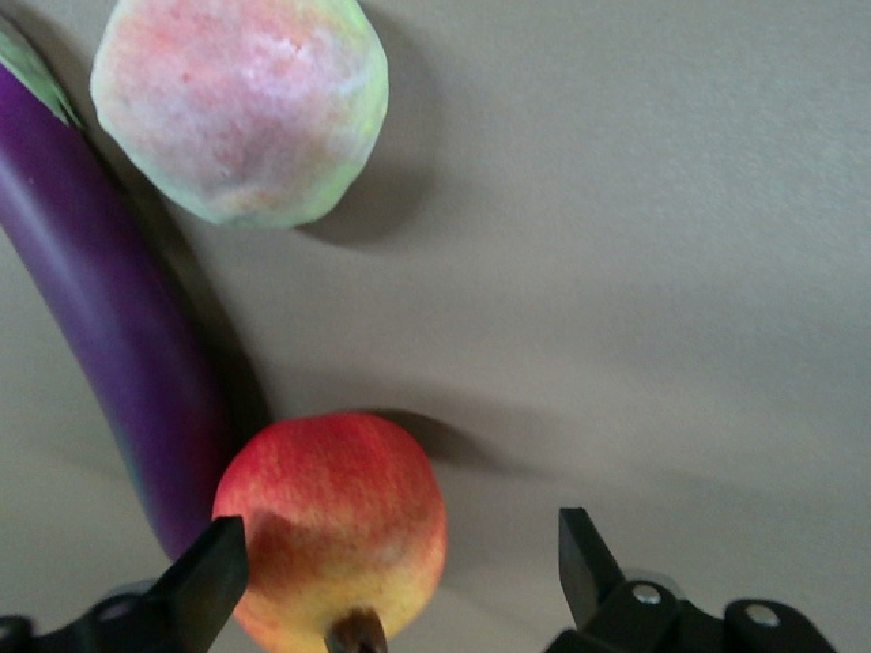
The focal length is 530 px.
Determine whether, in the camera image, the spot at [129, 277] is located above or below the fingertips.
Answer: above
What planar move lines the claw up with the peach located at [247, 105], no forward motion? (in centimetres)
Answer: left: 3.5, then up: 11.7
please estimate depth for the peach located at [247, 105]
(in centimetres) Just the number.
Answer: 12.6
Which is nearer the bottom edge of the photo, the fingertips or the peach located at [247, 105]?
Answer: the fingertips
